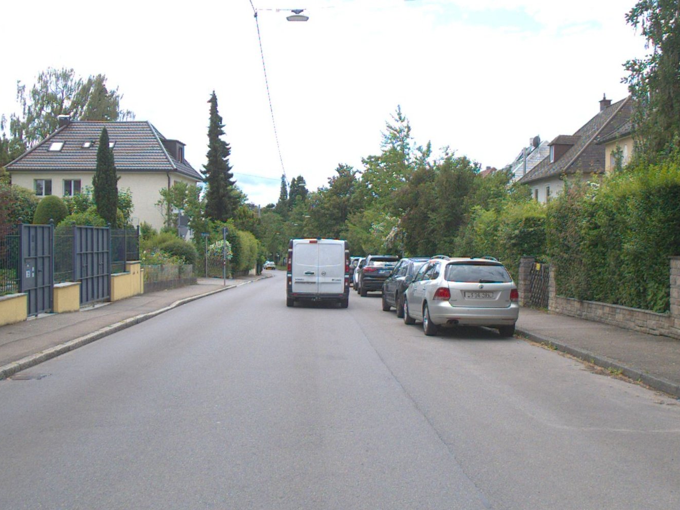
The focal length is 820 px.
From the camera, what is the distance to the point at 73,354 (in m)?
13.0

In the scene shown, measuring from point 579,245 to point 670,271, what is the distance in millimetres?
4215

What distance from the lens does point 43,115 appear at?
79.0 metres

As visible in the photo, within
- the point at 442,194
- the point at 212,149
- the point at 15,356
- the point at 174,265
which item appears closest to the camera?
the point at 15,356

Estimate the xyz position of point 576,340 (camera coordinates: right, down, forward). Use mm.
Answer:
(3917, 1353, 13721)

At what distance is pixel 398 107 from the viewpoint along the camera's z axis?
5560 cm

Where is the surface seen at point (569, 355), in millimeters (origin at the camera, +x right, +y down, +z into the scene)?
(3545, 1478, 12829)

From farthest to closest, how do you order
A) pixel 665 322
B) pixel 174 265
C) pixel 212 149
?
pixel 212 149
pixel 174 265
pixel 665 322

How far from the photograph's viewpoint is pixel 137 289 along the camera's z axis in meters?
27.7

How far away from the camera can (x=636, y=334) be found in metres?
14.3

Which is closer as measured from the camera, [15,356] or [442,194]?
[15,356]

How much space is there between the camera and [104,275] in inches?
934

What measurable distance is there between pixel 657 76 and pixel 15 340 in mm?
10588

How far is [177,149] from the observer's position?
63100mm

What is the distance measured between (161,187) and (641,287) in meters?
49.0

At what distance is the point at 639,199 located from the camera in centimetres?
1445

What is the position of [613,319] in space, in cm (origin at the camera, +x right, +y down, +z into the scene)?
(548, 123, 1662)

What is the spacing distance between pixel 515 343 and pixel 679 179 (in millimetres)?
3782

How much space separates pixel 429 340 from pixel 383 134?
4032 centimetres

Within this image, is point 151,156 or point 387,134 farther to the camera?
point 151,156

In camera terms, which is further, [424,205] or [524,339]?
[424,205]

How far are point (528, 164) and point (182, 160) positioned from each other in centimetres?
2848

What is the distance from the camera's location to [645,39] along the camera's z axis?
1116cm
